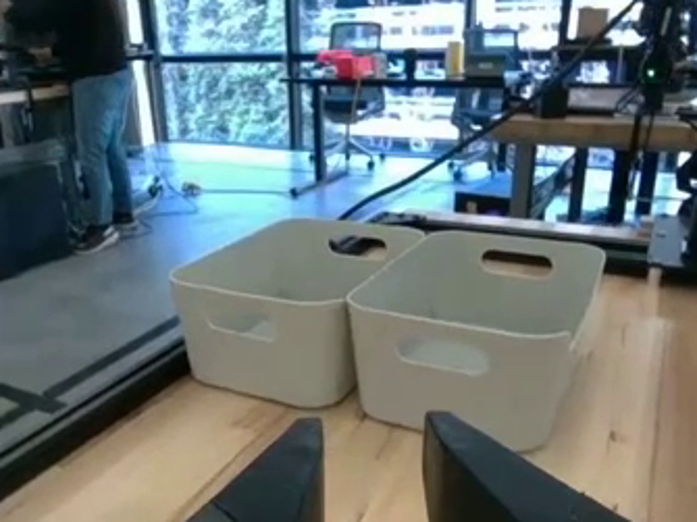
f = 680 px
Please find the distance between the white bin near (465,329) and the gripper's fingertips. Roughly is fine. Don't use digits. twenty-eight centimetres
